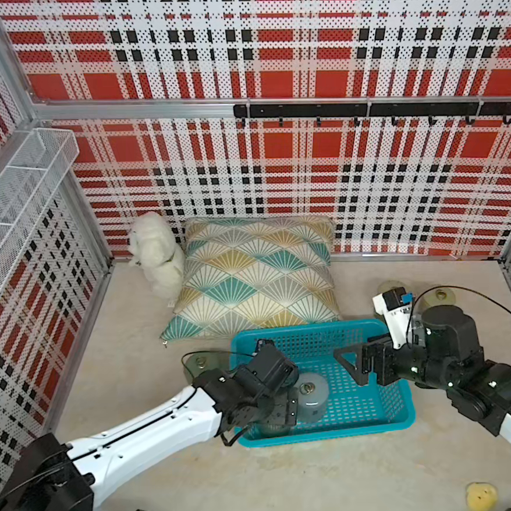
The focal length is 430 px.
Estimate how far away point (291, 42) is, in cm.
83.3
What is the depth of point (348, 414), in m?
0.936
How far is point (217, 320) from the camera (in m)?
0.953
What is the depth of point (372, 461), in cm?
87.5
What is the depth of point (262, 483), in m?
0.841
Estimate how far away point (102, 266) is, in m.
1.248
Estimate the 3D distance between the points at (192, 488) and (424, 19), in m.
1.007
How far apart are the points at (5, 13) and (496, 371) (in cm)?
103.8
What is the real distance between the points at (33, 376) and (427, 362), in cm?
83.7
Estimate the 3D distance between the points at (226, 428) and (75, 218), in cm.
80.4
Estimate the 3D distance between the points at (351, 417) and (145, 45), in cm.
86.9
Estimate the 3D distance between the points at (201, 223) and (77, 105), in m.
0.379
